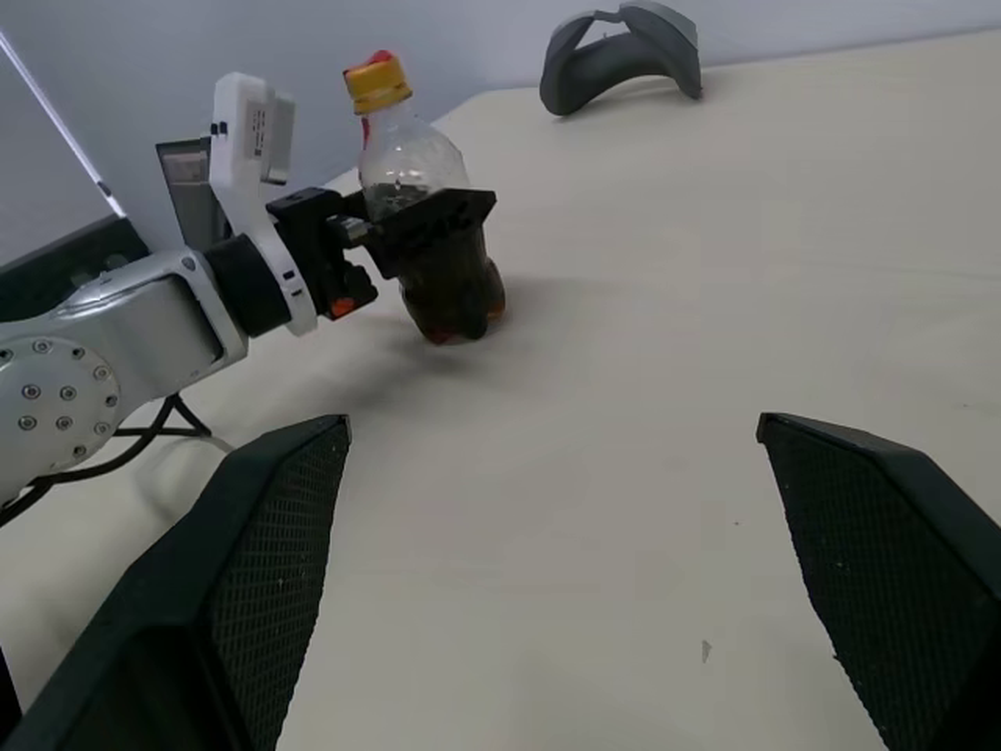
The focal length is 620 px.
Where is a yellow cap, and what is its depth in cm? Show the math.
Pixel: (377, 85)
Endpoints: (349, 93), (402, 71)
Size in the image = sqrt((402 - 349)^2 + (93 - 71)^2) = 57 px
Physical size: about 2.9 cm
Depth = focal length * physical size / size in the image = 620 * 2.9 / 57 = 31.5 cm
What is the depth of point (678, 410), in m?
0.269
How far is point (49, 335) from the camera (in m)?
0.246
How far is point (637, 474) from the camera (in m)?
0.249
